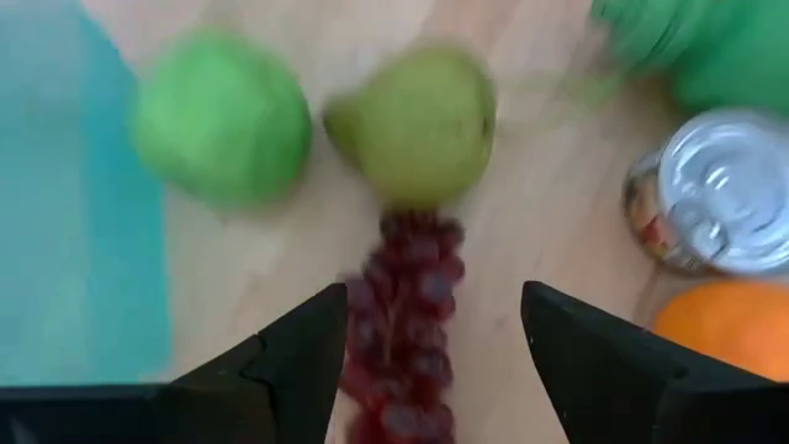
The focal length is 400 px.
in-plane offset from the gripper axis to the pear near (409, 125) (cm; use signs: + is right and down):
(-0.6, -3.9)
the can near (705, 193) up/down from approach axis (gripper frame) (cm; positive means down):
-0.3
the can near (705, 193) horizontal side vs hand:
right
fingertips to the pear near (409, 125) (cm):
7.8
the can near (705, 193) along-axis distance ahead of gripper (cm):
9.8
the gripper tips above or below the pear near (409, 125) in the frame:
below
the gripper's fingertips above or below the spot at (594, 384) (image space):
above
